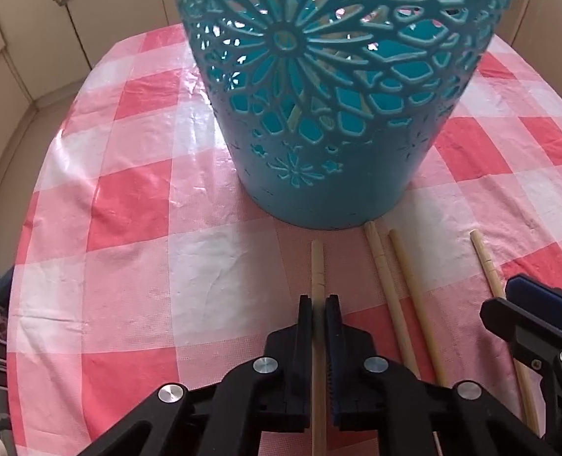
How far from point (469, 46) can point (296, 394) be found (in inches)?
4.18

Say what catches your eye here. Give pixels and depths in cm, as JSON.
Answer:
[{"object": "basket", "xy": [339, 71], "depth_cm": 6.7}]

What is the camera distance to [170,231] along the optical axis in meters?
0.15

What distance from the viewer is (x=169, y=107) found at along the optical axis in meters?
0.20

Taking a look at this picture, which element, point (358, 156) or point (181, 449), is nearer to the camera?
point (181, 449)

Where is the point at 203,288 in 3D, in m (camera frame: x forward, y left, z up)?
(0.137, 0.037, -0.028)

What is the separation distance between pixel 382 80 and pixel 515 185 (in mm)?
156

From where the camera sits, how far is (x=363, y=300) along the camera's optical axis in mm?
129

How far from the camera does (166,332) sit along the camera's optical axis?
0.416 feet

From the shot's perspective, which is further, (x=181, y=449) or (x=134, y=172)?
(x=134, y=172)

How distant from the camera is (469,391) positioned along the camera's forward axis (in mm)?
61

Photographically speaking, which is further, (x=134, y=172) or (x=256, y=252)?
(x=134, y=172)

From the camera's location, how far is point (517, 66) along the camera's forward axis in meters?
0.23

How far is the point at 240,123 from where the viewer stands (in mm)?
102

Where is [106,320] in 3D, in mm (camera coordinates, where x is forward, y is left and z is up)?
(130, 89, -45)

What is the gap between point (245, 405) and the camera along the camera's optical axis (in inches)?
2.56

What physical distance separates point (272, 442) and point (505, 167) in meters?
0.21

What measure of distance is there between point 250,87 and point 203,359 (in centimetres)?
10.8
